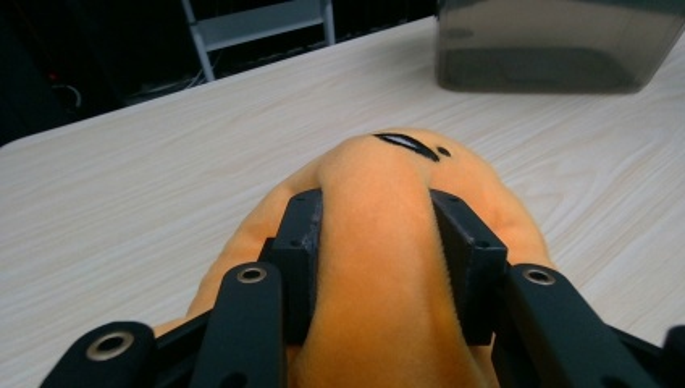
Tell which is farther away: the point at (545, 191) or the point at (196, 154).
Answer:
the point at (196, 154)
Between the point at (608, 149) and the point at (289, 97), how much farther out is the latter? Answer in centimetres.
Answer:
10.7 centimeters
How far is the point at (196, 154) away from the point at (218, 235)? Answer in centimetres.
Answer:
10.7 centimeters
